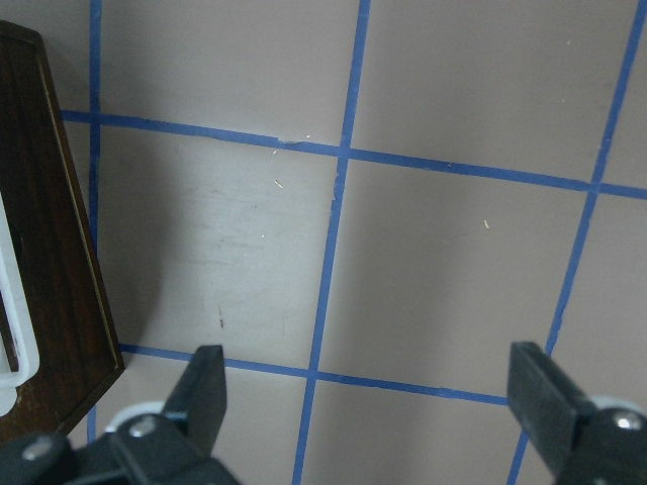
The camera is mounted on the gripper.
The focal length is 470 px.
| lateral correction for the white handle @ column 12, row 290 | left |
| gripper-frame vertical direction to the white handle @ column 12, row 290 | down |
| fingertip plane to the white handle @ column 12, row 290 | 14.7cm |
